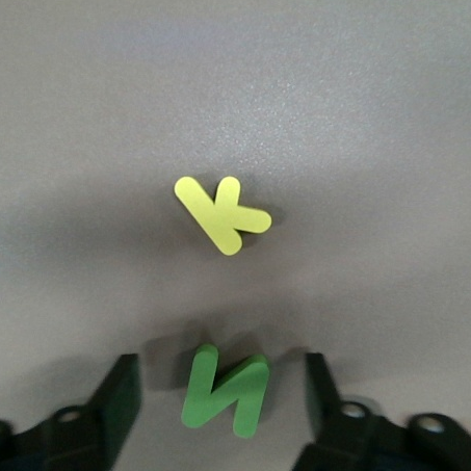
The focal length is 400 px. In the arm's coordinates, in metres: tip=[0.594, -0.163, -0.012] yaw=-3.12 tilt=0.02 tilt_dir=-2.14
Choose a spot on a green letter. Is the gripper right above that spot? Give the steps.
Green letter: at (226, 390)
Spot straight below the gripper: (222, 369)
Offset right in the picture ≈ 0.002 m
Offset up in the picture ≈ -0.003 m
Picture right, in the arm's axes = (cos(yaw), sin(yaw)) = (cos(-3.12), sin(-3.12)) = (-1.000, -0.022)
Picture up, in the arm's axes = (-sin(yaw), cos(yaw)) = (0.022, -1.000)
Move = offset right * picture right + offset up * picture up = 0.002 * (-1.000, -0.022) + (-0.003) * (0.022, -1.000) = (-0.002, 0.003) m
Goal = tip + move = (0.594, -0.163) + (-0.002, 0.003) = (0.592, -0.160) m
Distance to move = sqrt((-0.002)^2 + 0.003^2) = 0.004 m
Lined up (within 0.02 m)? 0.004 < 0.02, so yes
